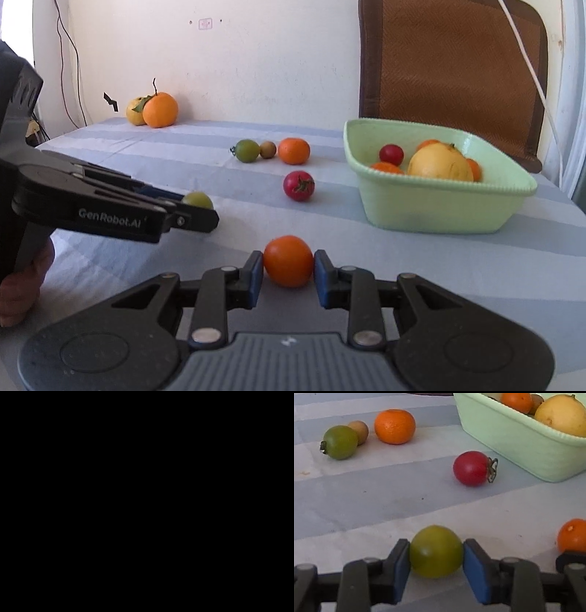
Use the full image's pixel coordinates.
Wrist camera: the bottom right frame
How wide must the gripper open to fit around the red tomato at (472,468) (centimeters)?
Around 3.4 cm, I'd say.
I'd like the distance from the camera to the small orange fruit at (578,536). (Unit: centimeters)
About 16.6 cm.
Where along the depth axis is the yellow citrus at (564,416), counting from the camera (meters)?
About 0.270 m.
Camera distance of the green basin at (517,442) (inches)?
10.0 in.
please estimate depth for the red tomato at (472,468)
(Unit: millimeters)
The camera is 223 mm from the red tomato at (472,468).
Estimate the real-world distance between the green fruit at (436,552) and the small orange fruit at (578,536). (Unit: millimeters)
Best guess: 89 mm.
